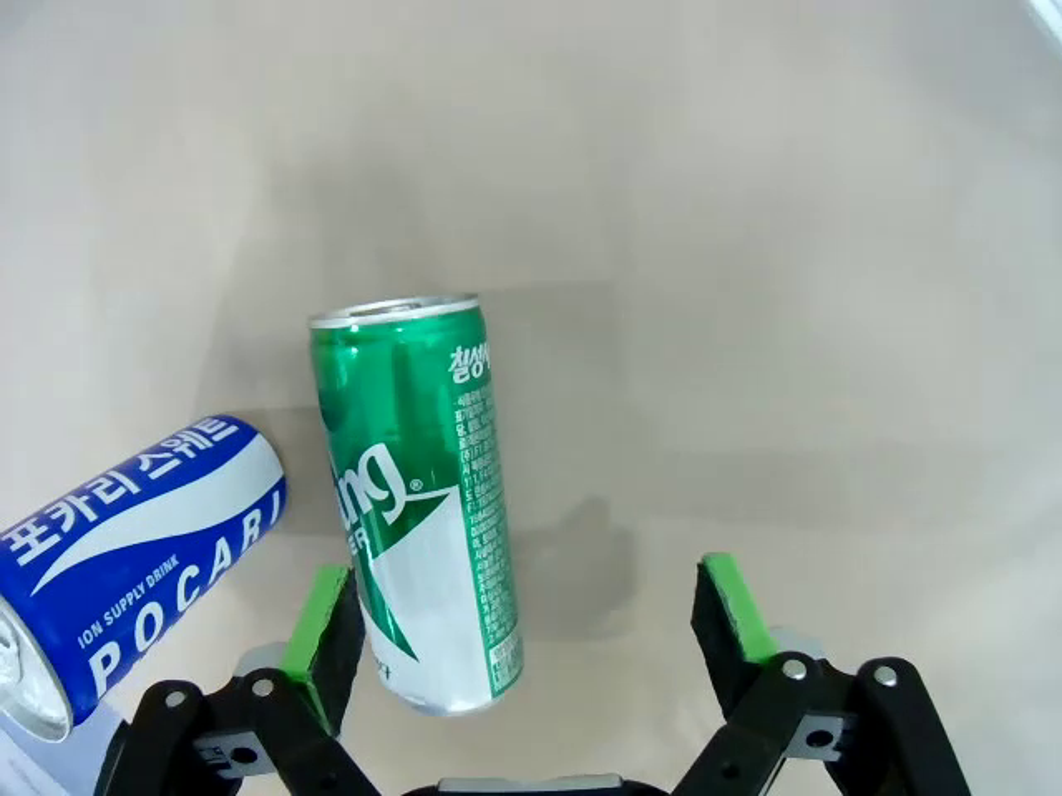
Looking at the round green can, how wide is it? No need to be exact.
5 cm
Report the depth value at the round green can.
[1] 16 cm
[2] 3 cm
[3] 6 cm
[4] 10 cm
1
